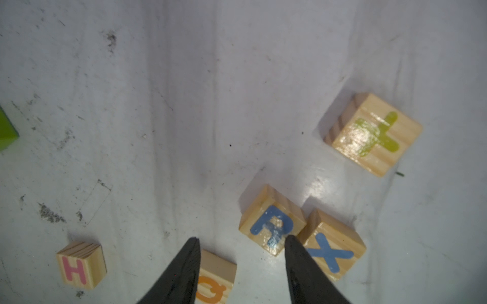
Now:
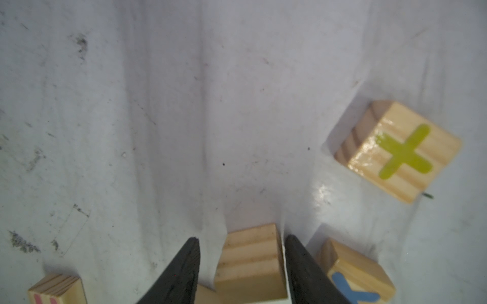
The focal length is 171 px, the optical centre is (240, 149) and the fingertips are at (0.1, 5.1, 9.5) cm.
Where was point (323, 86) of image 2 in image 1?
[315, 80]
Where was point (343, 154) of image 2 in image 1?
[330, 138]
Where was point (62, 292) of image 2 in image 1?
[86, 256]
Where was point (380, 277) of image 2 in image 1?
[355, 238]
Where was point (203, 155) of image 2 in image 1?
[213, 137]
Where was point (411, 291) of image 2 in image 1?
[383, 255]
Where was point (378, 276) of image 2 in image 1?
[353, 237]
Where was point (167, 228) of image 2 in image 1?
[179, 201]
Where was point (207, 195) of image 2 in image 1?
[215, 172]
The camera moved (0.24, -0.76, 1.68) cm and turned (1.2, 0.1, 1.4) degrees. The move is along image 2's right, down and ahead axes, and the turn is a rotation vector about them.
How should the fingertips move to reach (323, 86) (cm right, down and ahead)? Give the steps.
Same point in image 1: (315, 80)
Lens distortion: small
Corrected for the turn = (315, 80) rotated by (-1.2, -0.1, -1.4) degrees = (312, 82)
Parallax in x = 312 - 323 = -11 px
Pixels from centre = 312 - 240 = 72 px
Depth = (focal length * move right - pixels from centre * move ahead) / parallax = (171 * 0.24 - 72 * 1.68) / (-11) = (41.04 - 120.96) / (-11) = -79.92 / (-11) = 7.3 cm
Right of the camera ≈ 3.5 cm
Down from the camera ≈ -2.5 cm
From the fingertips = (right, down, depth) - fingertips = (3.5, -2.5, 7.3) - (0.1, 5.1, 9.5) = (3.4, -7.6, -2.2) cm
Between the fingers? no
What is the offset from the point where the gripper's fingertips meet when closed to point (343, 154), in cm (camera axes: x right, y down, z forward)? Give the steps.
Same point in image 1: (330, 138)
Lens distortion: small, but non-square pixels can throw off triangulation
Estimated depth ≈ 7.7 cm
Right of the camera = (x - centre x) * depth / focal length = (343 - 240) * 7.7 / 171 = 4.6 cm
Down from the camera = (y - centre y) * depth / focal length = (154 - 149) * 7.7 / 171 = 0.2 cm
From the fingertips = (right, down, depth) - fingertips = (4.6, 0.2, 7.7) - (0.1, 5.1, 9.5) = (4.5, -4.9, -1.8) cm
Between the fingers? no
